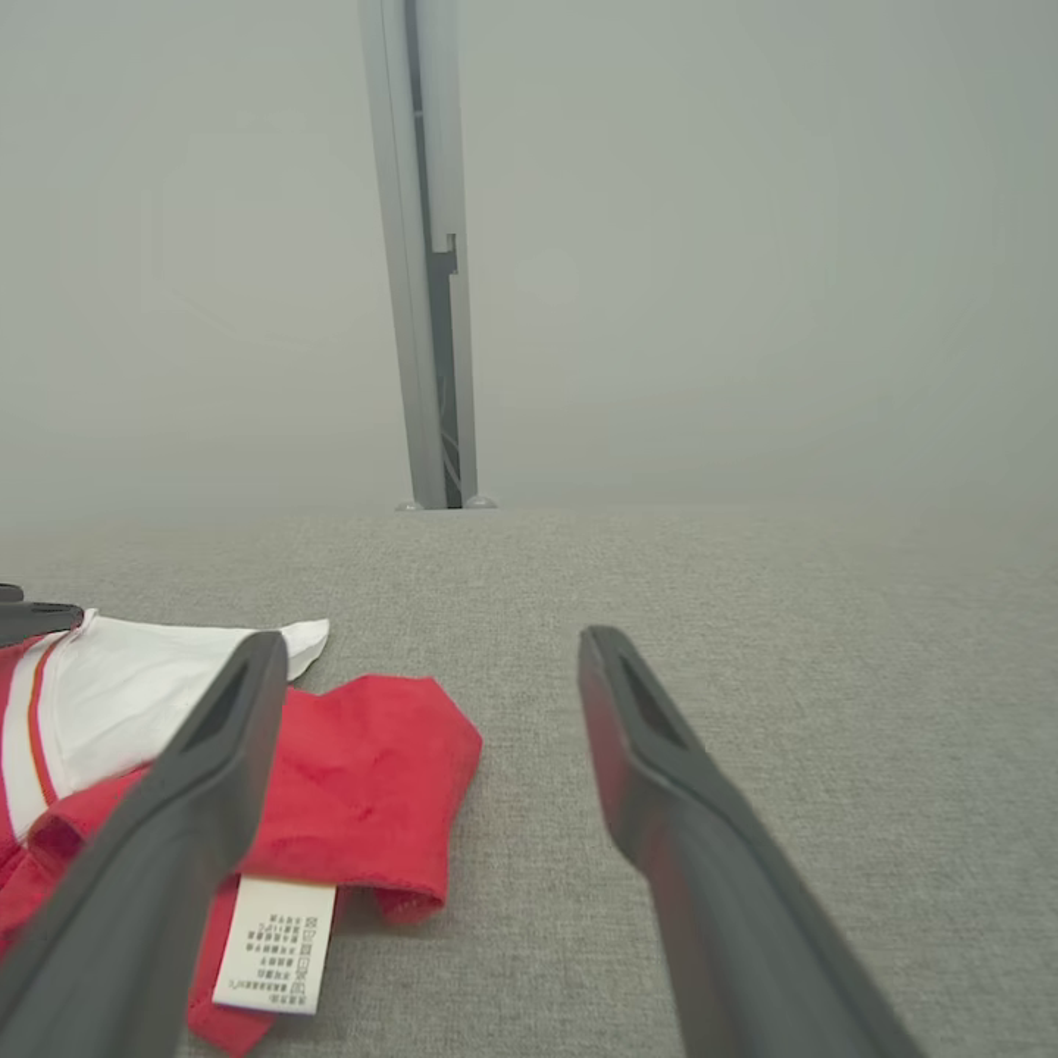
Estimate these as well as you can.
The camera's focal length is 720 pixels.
Query: Hey, quick question: would the white care label be narrow enough for the gripper if the fingers open to 0.04 m? True or false?
Result: true
Query: Does the white care label have to move left or right to be centred horizontally in the picture?
Result: right
